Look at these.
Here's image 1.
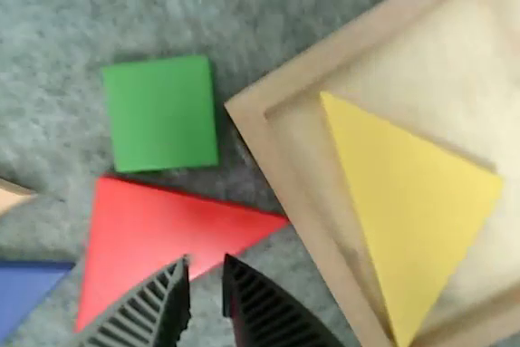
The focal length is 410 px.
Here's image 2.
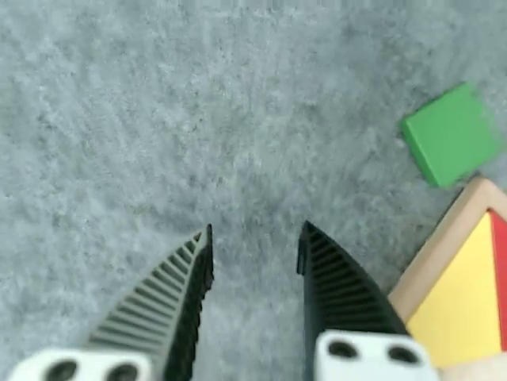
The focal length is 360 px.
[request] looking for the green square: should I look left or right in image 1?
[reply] Left
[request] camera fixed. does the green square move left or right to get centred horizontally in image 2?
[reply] Left
